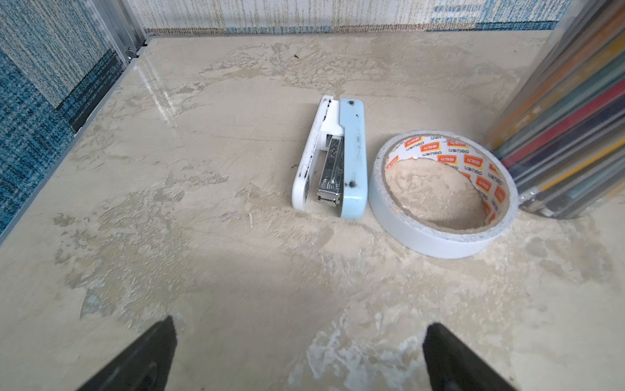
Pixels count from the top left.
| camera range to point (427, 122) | 0.241 m |
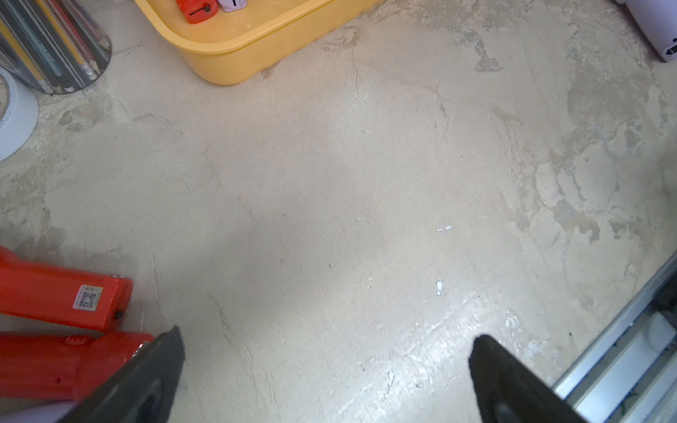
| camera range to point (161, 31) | 0.218 m |
